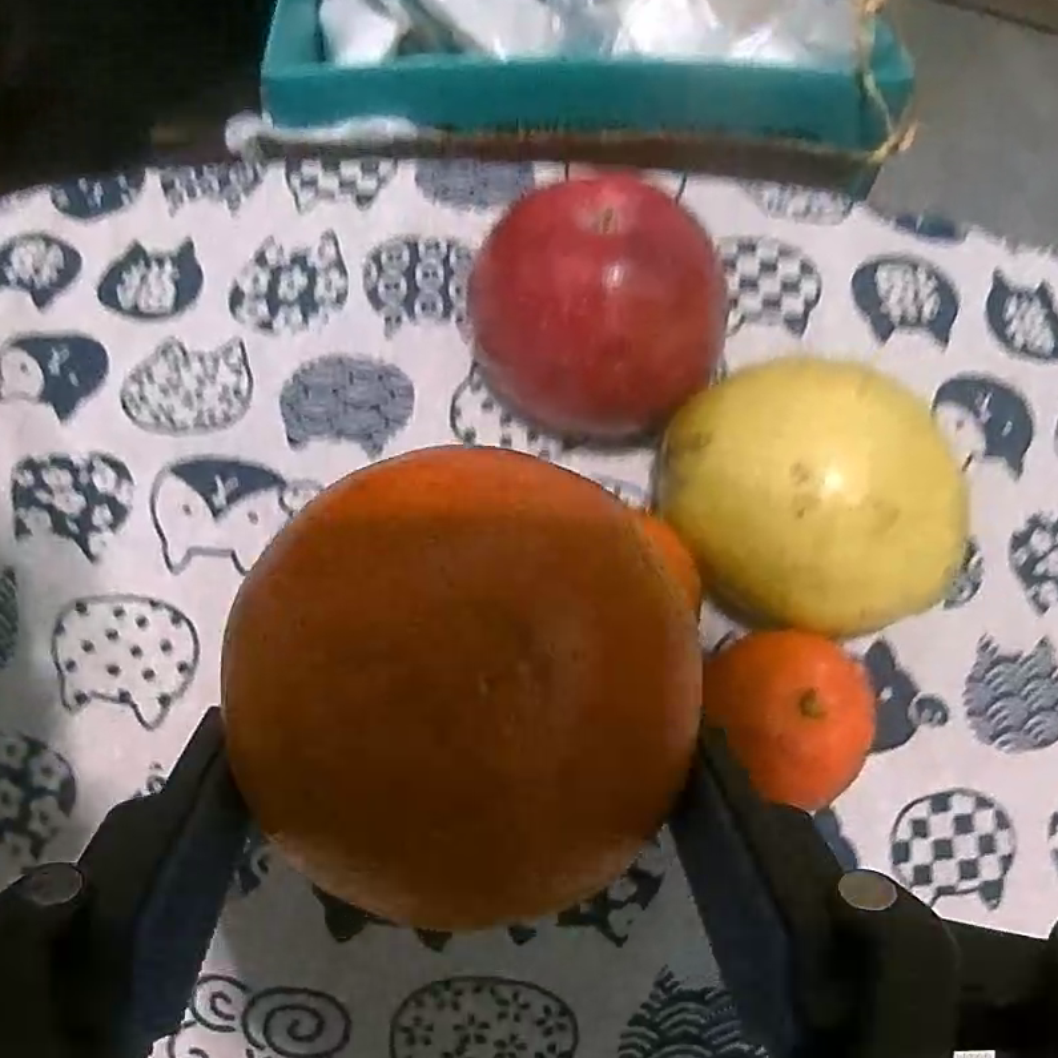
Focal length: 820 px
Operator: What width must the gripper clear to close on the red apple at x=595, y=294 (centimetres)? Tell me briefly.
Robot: In reality, the red apple at x=595, y=294 is 6.6 centimetres wide.
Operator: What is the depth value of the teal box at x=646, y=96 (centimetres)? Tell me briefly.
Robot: The distance from the camera to the teal box at x=646, y=96 is 37.0 centimetres.
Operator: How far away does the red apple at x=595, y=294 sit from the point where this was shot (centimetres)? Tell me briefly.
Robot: Measured from the camera, the red apple at x=595, y=294 is 19.0 centimetres away.
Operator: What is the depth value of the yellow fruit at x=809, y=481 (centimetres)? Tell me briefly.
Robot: The estimated depth of the yellow fruit at x=809, y=481 from the camera is 16.8 centimetres.
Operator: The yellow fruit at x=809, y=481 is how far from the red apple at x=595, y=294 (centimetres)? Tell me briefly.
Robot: The distance from the red apple at x=595, y=294 to the yellow fruit at x=809, y=481 is 6.7 centimetres.
